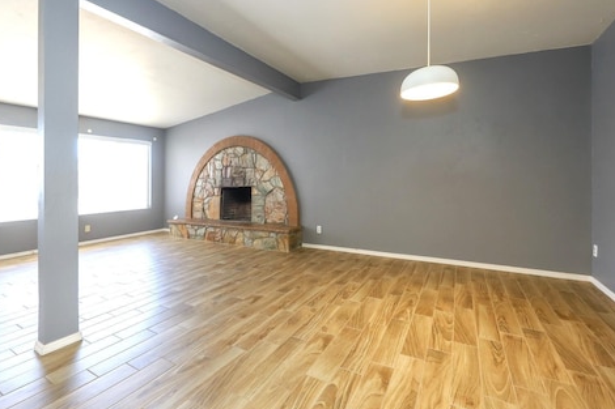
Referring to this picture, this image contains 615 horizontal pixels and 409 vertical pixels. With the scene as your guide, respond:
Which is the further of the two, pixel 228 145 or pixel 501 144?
pixel 228 145

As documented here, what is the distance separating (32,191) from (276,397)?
531 centimetres

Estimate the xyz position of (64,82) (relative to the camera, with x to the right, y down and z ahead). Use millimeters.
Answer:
(-1677, -859, 1934)

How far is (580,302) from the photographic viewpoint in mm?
2605

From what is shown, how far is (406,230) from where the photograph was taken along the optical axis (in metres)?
4.04

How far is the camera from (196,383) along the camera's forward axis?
169 centimetres

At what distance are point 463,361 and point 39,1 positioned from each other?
362cm

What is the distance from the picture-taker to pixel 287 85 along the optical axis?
429 cm

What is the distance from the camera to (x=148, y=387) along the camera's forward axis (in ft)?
5.50

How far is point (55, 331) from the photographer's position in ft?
6.71

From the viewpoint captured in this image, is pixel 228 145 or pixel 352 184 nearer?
pixel 352 184

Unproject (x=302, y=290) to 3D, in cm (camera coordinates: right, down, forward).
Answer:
(-4, 88, 301)

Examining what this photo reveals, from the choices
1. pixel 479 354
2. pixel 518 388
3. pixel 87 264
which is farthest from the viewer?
pixel 87 264

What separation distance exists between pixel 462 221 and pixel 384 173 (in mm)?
1247

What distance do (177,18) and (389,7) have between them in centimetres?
199

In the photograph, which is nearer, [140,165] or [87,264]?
[87,264]

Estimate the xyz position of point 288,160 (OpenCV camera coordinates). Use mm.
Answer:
(-322, -827, 4897)

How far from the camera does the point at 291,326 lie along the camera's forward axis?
230 centimetres

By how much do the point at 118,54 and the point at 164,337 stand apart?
10.2 ft

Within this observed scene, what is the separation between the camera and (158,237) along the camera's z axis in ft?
19.2

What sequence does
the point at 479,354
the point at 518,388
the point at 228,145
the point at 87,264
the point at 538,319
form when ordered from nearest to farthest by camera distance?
the point at 518,388
the point at 479,354
the point at 538,319
the point at 87,264
the point at 228,145

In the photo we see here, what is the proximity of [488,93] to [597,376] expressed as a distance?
309 centimetres

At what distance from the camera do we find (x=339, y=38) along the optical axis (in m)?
3.07
